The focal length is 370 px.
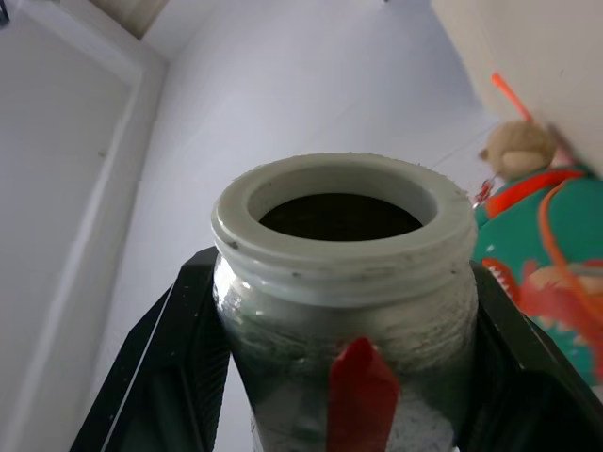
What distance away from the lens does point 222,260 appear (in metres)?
0.067

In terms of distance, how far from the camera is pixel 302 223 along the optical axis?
0.075 meters

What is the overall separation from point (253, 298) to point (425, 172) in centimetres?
3.8

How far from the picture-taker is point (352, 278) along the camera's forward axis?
0.054 meters

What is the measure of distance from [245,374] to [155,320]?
19mm

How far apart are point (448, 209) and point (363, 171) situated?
0.67 inches

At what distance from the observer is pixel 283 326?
0.058m

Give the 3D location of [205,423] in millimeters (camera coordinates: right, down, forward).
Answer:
(-18, 36, 68)

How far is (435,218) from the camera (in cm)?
6.2

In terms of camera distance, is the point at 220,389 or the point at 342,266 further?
the point at 220,389

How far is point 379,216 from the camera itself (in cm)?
7.3

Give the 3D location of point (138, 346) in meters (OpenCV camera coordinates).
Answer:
(-0.028, 0.020, 0.063)

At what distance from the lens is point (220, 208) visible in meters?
0.065

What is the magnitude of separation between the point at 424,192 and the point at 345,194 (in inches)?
0.60

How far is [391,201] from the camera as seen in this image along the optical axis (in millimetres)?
71

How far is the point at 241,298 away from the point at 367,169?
1.31 inches

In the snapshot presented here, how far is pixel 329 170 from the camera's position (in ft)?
0.235

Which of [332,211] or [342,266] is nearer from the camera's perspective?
[342,266]

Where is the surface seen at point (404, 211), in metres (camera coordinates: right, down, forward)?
(0.020, -0.003, 0.071)

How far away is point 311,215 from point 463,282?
0.101 feet
